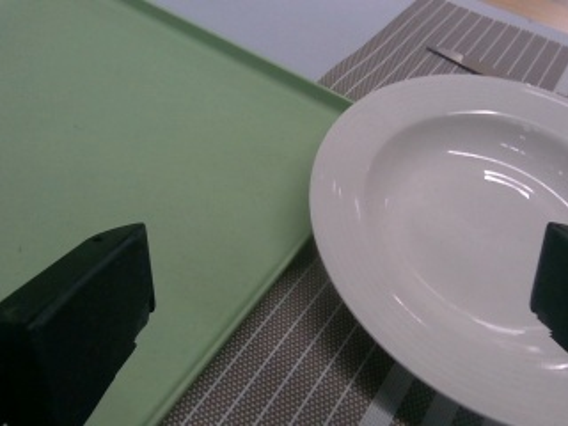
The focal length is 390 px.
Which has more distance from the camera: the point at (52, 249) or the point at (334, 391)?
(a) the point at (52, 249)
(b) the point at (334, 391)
a
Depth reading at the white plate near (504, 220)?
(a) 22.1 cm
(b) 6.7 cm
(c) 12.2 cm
a
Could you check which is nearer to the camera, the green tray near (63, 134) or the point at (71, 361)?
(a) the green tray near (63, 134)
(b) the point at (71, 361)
b
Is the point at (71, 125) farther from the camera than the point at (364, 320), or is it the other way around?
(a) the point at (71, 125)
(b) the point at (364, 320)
a
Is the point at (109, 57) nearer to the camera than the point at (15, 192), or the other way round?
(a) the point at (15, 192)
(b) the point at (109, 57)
a
